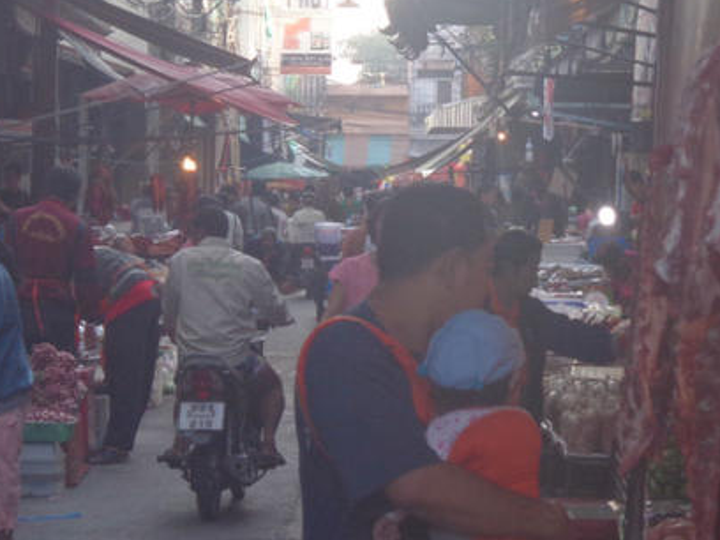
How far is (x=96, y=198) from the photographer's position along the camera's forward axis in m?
22.8

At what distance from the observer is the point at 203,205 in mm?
11673

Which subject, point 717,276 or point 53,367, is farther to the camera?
point 53,367

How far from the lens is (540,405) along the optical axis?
7.76 m

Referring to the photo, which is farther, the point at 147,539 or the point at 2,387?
the point at 147,539

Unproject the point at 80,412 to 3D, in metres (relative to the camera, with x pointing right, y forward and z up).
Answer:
(-2.06, 12.13, -1.05)

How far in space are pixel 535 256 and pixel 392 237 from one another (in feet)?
12.6

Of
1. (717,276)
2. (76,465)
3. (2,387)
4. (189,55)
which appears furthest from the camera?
(189,55)

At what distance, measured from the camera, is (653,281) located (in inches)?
144

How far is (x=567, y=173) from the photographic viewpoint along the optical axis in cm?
3409

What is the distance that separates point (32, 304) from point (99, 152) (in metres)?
15.2

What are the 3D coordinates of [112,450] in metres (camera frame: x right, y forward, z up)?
(-1.95, 13.01, -1.43)

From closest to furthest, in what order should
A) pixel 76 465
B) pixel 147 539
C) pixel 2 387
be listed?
pixel 2 387 < pixel 147 539 < pixel 76 465

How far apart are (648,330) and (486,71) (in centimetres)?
2673

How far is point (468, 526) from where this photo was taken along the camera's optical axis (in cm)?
336

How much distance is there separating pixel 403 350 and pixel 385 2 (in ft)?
26.4

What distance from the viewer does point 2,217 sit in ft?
50.6

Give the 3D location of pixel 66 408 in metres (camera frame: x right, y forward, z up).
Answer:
(-2.13, 11.97, -1.01)

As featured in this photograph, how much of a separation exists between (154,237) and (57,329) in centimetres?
981

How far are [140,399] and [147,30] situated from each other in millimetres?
8024

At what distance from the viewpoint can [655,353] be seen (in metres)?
3.70

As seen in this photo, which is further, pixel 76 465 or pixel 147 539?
pixel 76 465

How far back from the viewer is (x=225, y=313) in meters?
10.9
